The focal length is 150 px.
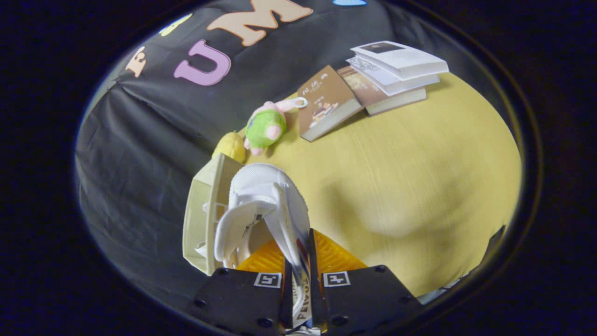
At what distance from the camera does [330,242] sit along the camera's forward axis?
0.117 meters

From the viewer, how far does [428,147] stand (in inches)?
8.12

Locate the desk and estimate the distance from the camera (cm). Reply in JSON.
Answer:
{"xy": [420, 186], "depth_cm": 19.8}

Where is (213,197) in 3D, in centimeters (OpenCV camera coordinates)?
(-15.5, 4.8, 23.5)

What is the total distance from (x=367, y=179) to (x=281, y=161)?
0.247 m

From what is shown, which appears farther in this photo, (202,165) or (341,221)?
(202,165)

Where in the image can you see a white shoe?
[267,210]

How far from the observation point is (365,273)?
6.4 cm

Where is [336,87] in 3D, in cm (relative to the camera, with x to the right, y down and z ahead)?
(8.5, -25.0, 32.1)

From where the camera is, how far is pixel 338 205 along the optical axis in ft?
0.918

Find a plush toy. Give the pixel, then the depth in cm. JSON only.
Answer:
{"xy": [265, 127], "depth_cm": 39.3}

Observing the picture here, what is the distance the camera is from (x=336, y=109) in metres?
0.296

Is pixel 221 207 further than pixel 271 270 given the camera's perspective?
Yes

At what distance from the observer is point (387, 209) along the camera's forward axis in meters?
0.222

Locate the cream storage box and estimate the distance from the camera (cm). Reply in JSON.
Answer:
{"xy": [202, 210], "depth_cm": 35.9}

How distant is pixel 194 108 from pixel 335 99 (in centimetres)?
86.6

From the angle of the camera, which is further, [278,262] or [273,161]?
[273,161]

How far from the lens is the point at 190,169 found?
77.4 cm

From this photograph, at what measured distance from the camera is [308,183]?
1.141 feet

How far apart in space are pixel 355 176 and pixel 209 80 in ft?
2.877

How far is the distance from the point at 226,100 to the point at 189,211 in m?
0.706
